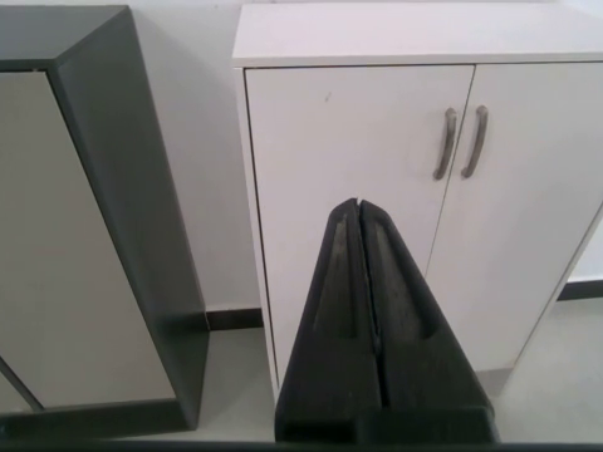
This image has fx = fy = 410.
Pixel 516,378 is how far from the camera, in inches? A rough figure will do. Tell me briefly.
Along the camera's viewing axis, pixel 516,378 is 42 inches out.
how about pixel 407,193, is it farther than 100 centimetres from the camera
no
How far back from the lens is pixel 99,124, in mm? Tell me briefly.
Pixel 99,124 is at a depth of 547 millimetres.
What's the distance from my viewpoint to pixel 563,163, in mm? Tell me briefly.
The camera is separated from pixel 563,163 by 603 millimetres.
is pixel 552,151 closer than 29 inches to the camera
yes
